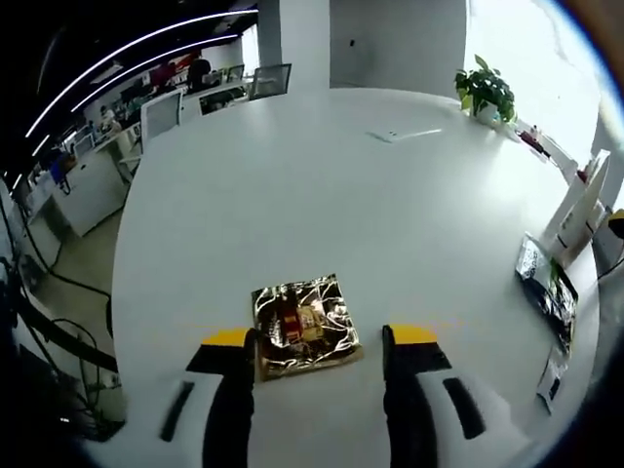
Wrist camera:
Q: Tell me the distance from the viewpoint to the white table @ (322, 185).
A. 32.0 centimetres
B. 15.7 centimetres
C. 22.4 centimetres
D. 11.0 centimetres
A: C.
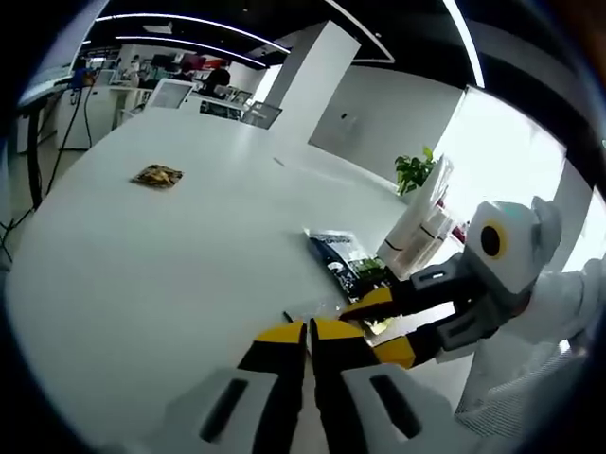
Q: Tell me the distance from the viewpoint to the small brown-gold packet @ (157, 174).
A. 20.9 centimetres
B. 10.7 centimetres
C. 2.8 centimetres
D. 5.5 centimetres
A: A.
